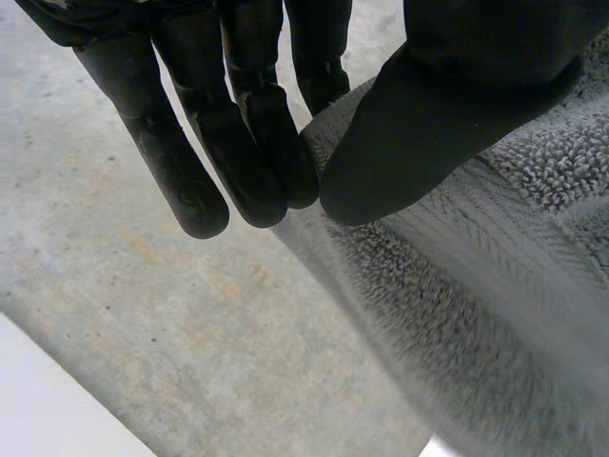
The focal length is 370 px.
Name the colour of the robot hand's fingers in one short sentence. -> The fingers are black.
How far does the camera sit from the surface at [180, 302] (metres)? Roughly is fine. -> 0.63 metres
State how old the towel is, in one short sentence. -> I can't tell the towel's age from the photo.
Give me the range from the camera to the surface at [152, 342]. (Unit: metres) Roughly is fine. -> 0.62 metres
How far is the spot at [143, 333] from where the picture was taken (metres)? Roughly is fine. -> 0.62 metres
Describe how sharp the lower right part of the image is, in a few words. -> Blurry, with soft detail.
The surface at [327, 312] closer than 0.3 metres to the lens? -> No
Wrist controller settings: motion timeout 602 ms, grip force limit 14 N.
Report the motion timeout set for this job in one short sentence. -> The motion timeout is 602 ms.
